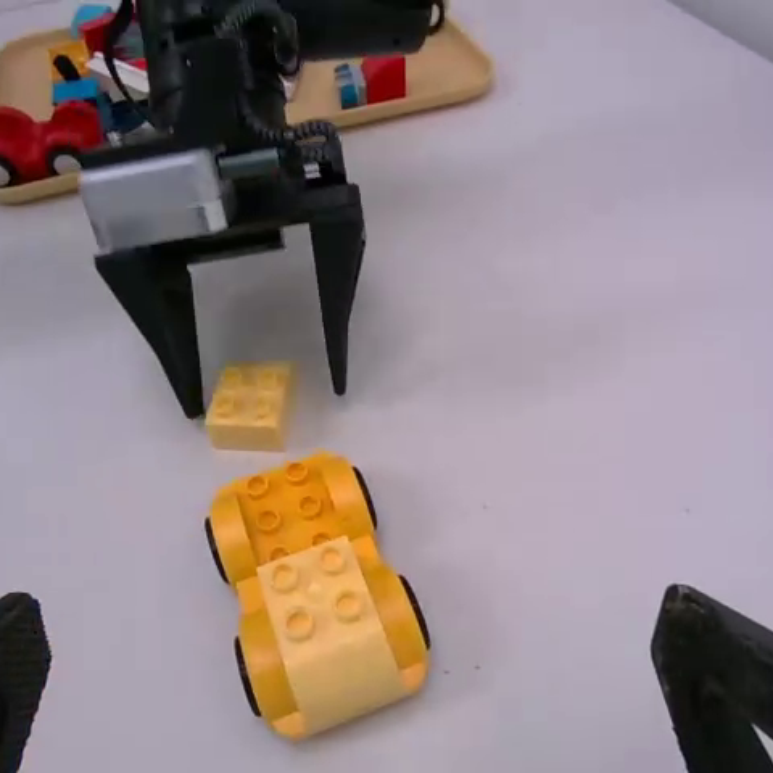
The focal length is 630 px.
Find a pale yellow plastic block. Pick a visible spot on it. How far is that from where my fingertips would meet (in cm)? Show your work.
Where the fingertips would meet: at (348, 625), depth ≈ 9.5 cm
Pale yellow plastic block: at (335, 653), depth ≈ 18.7 cm
Ahead = object depth − fingertip depth = 18.7 − 9.5 = 9.2 cm
Right of the fingertips ≈ -0.3 cm
Down from the fingertips ≈ 4.2 cm
Distance = √(ahead² + right² + down²) = √(9.2² + (-0.3)² + 4.2²) = 10.1 cm
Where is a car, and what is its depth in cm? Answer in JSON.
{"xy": [13, 148], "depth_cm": 39.9}
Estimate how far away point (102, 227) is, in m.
0.199
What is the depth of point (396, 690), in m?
0.194
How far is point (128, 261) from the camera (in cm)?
24.6
